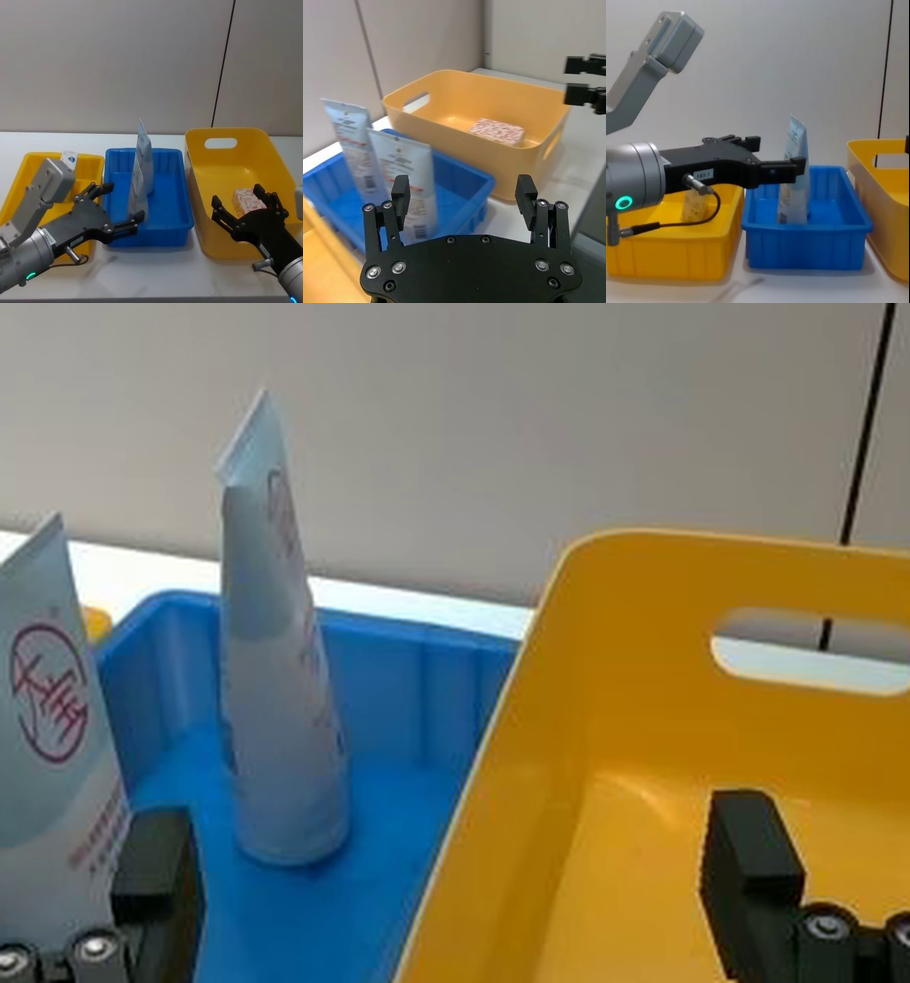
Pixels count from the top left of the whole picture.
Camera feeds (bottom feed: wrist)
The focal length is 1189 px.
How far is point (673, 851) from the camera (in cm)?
42.9
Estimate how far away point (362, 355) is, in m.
0.57
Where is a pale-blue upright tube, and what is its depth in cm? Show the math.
Location: (278, 686)
Edge pixels: (242, 424), (302, 863)
Apparent size = sqrt((302 - 242)^2 + (863 - 424)^2) = 443 px
Real size ≈ 15.9 cm
Distance = focal length * real size / apparent size = 1189 * 15.9 / 443 = 42.7 cm
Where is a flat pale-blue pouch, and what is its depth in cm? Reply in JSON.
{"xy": [40, 765], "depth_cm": 30.7}
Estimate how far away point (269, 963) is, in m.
0.40
